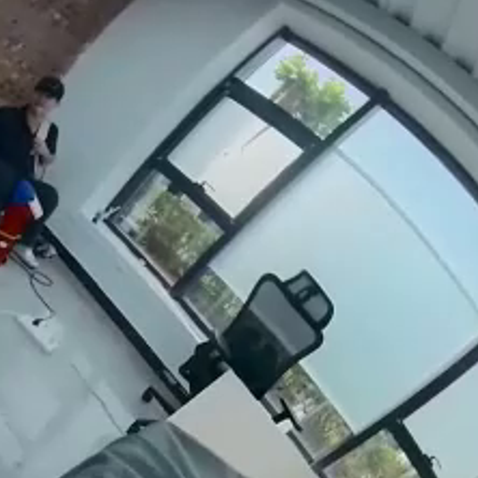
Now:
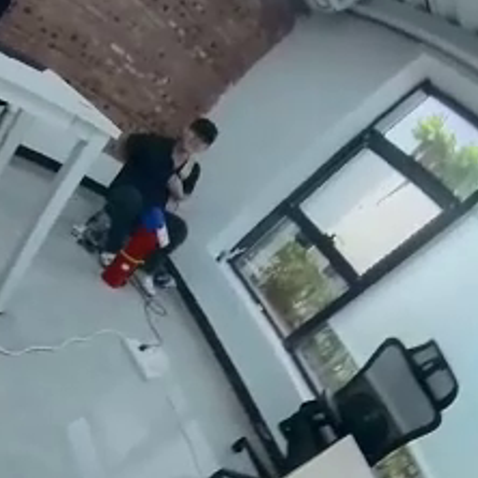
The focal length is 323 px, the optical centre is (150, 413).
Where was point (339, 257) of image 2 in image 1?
[211, 203]
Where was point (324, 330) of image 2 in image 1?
[207, 273]
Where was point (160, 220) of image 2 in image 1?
[30, 192]
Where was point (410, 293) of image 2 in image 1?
[281, 229]
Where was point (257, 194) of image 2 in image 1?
[124, 152]
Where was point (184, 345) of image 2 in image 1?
[75, 310]
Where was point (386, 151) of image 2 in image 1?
[246, 98]
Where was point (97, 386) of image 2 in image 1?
[1, 369]
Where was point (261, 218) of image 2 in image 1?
[131, 174]
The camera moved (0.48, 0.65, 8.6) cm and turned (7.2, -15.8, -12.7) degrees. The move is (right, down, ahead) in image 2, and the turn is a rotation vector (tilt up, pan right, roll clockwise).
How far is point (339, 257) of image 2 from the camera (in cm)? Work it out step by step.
Same point in image 1: (211, 203)
Lens distortion: too large to triangulate
Depth: about 190.0 cm
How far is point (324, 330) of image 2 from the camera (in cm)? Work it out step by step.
Same point in image 1: (207, 273)
Lens distortion: too large to triangulate
Depth: about 201.8 cm
